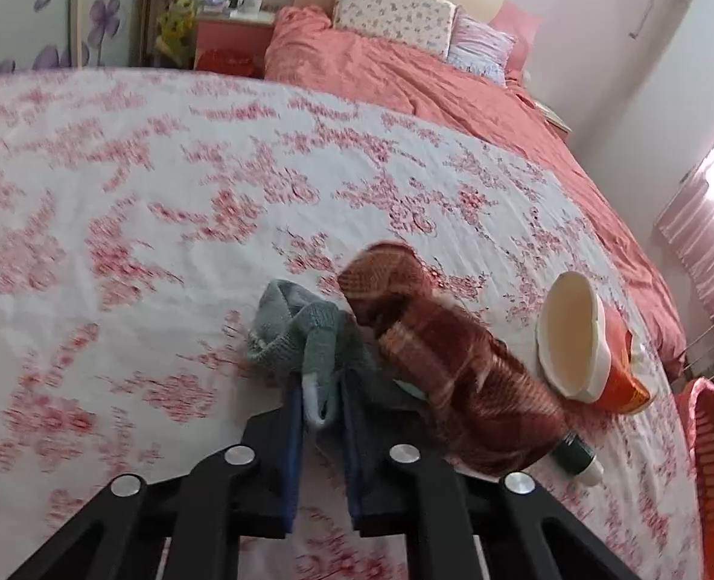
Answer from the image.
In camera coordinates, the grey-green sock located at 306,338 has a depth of 12.7 centimeters.
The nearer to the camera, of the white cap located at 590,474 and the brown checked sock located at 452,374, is the brown checked sock.
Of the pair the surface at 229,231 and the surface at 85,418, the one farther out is the surface at 229,231.
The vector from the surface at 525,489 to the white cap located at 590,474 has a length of 12.7 centimeters.
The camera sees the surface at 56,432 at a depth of 9.3 centimeters.
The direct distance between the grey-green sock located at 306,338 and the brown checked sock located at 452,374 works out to 5.1 centimeters.
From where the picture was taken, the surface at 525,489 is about 6.6 centimeters away.
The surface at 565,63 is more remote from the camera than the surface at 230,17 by 65.8 centimeters.
